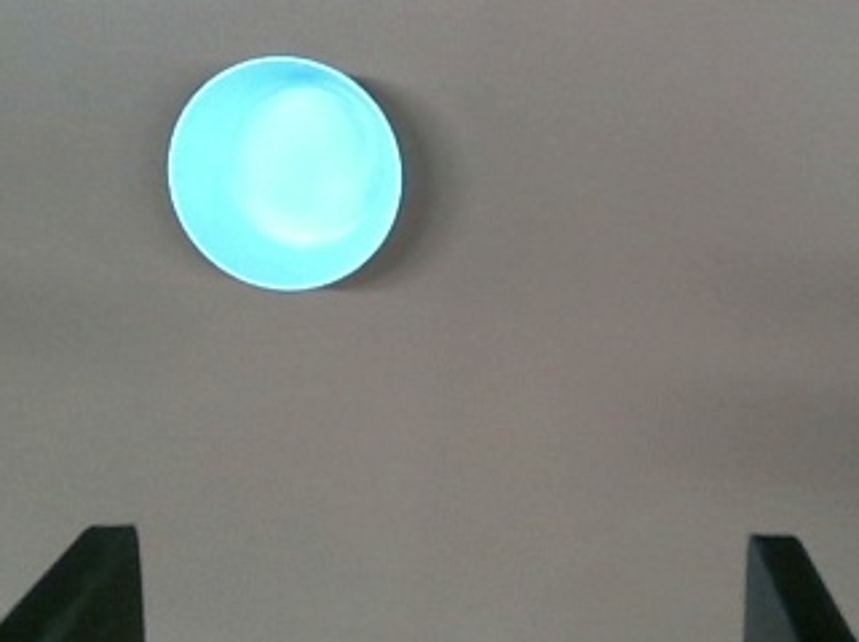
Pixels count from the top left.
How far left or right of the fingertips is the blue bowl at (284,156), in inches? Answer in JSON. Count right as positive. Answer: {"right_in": -4.4}
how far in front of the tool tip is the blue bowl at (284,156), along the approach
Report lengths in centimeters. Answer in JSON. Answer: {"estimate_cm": 40.2}
